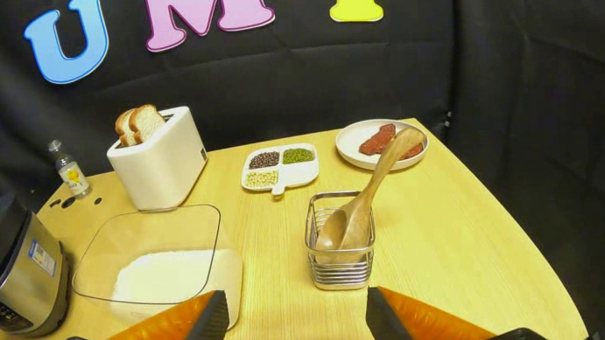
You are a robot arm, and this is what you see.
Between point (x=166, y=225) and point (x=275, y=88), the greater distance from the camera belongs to point (x=275, y=88).
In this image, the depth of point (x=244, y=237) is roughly 0.439 meters.
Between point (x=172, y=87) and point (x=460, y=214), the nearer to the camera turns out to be point (x=460, y=214).
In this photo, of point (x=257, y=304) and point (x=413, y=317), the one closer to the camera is point (x=413, y=317).
